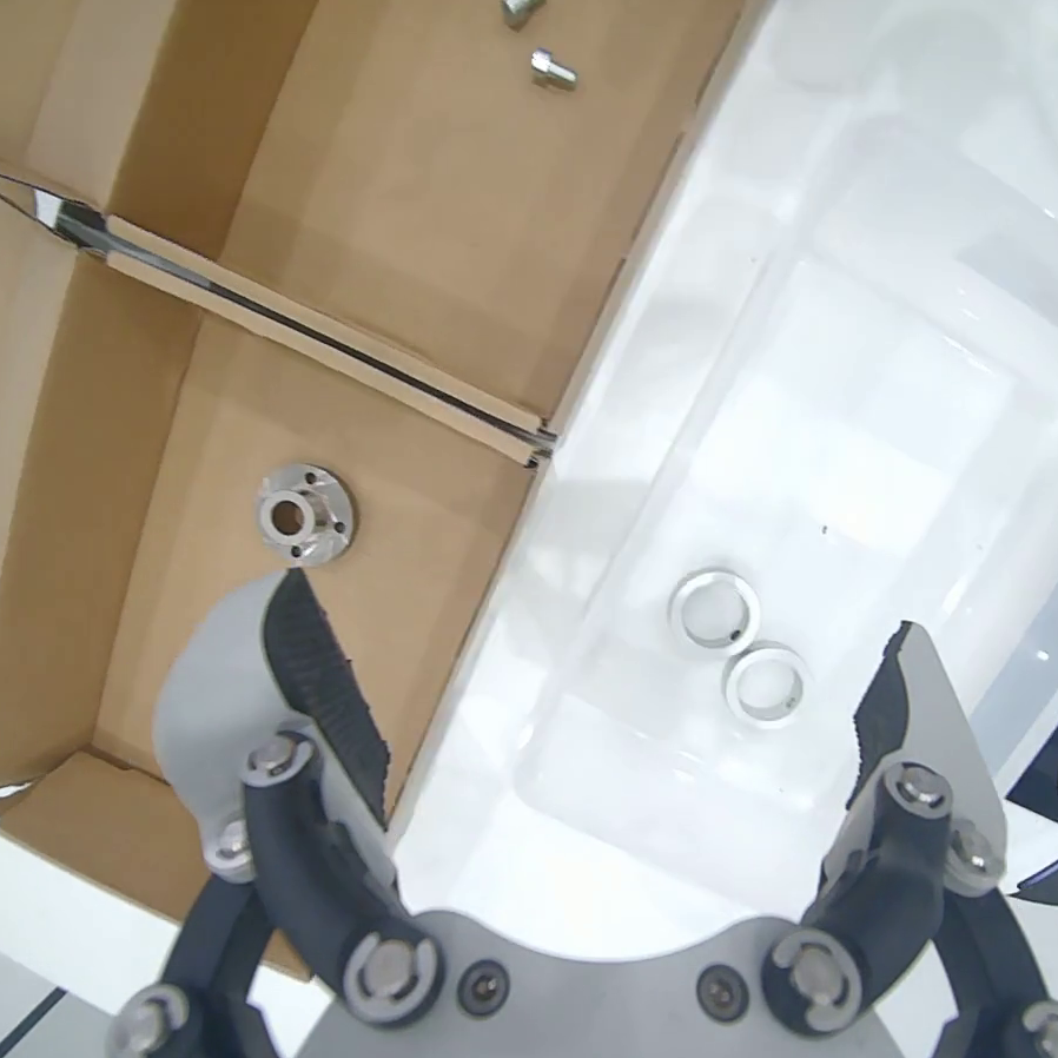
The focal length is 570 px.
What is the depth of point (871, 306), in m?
0.28
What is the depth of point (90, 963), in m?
0.40
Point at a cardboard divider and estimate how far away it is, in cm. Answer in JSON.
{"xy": [316, 338], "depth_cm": 23.4}
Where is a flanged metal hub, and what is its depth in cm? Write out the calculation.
Location: (305, 516)
Endpoints: (287, 466), (324, 564)
Apparent size = √((324 − 287)² + (564 − 466)²) = 105 px
Actual size ≈ 5.7 cm
Depth = focal length × actual size ÷ apparent size = 570 × 5.7 ÷ 105 = 30.9 cm
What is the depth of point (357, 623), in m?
0.33
